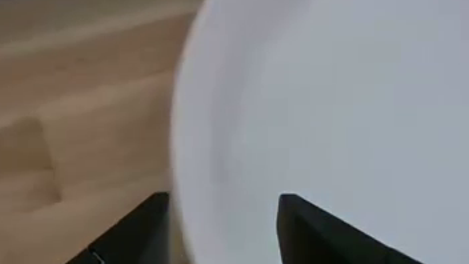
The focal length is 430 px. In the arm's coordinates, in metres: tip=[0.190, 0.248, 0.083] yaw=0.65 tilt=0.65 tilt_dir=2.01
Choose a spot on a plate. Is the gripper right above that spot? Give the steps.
Plate: pixel (391, 92)
Spot straight below the gripper: (184, 231)
Error right in the picture: about 0.109 m
Error up in the picture: about 0.071 m
Picture right, in the arm's axes = (cos(yaw), sin(yaw)) = (cos(0.65), sin(0.65)) = (0.796, 0.605)
Picture up, in the arm's axes = (-sin(yaw), cos(yaw)) = (-0.605, 0.796)
Move = error right * picture right + error up * picture up = 0.109 * (0.796, 0.605) + 0.071 * (-0.605, 0.796) = (0.044, 0.122) m
Goal = tip + move = (0.190, 0.248) + (0.044, 0.122) = (0.234, 0.370) m
Distance to move = sqrt(0.044^2 + 0.122^2) = 0.130 m
Lined up (within 0.02 m)? 0.130 >= 0.02, so no
